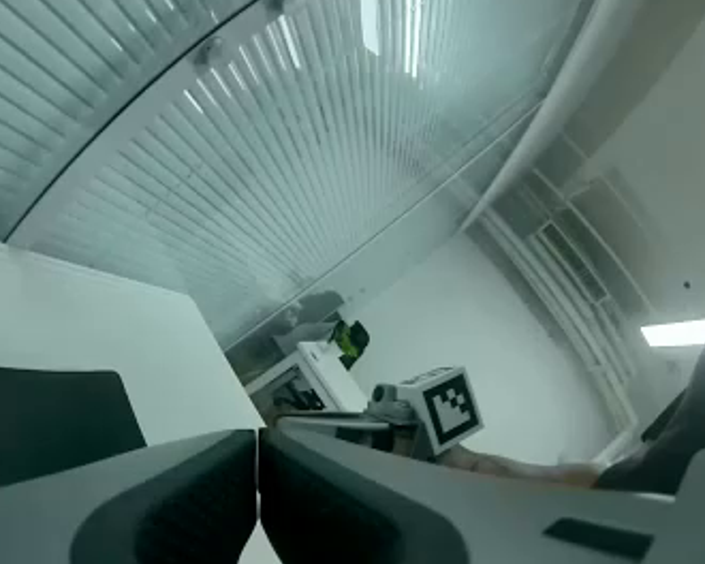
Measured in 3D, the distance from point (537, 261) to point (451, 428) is 380 cm.
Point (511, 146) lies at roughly 205 cm from the camera.
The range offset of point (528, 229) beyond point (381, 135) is 278 cm.
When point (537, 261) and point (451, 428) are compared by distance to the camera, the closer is point (451, 428).
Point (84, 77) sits 23 cm from the camera.
